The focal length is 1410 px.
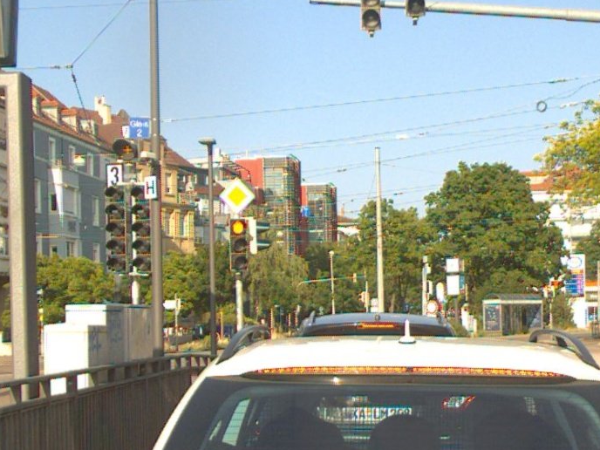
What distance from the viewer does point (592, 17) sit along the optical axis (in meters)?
19.2

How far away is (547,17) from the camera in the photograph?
1930cm

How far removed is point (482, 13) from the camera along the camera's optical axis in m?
19.3

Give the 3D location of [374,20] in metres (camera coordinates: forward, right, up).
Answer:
(19.07, 1.01, 2.60)

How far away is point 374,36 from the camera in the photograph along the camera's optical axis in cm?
1925

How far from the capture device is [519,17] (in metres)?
19.3

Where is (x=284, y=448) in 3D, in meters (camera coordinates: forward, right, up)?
(3.41, -0.04, -0.52)

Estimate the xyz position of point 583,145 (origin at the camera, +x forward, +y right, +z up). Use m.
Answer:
(68.87, 13.99, 3.77)

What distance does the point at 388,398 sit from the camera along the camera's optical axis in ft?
12.3

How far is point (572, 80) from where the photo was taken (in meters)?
30.1

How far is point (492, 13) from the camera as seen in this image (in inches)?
761

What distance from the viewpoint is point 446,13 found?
19395mm
